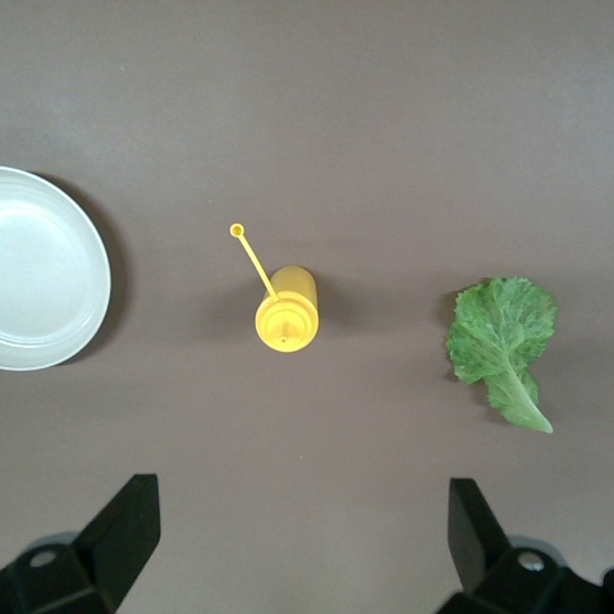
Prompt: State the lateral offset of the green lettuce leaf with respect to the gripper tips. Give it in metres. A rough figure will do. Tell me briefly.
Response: About 0.18m to the right.

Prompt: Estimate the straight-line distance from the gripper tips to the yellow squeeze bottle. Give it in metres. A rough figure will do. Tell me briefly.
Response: About 0.21m.

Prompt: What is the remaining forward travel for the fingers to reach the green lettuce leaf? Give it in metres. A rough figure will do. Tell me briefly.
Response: The green lettuce leaf is 0.34m ahead.

